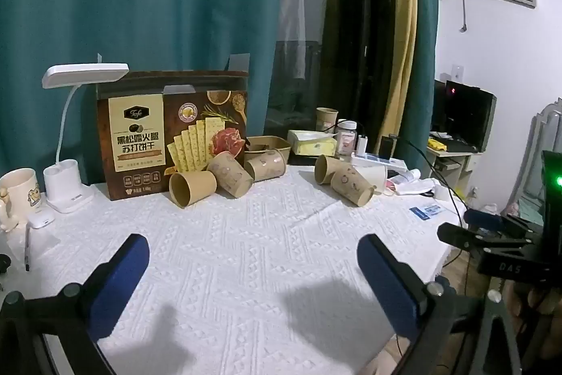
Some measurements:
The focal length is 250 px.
Operator: Told to pick the object farther left in the photo, which should the robot choose: the plain cup at [267, 166] or the white desk lamp?
Robot: the white desk lamp
Operator: For a viewer looking at a mirror reflection of this photo, which item sits on the left-hand side, the plain cup at [267, 166] or the white desk lamp?
Robot: the plain cup
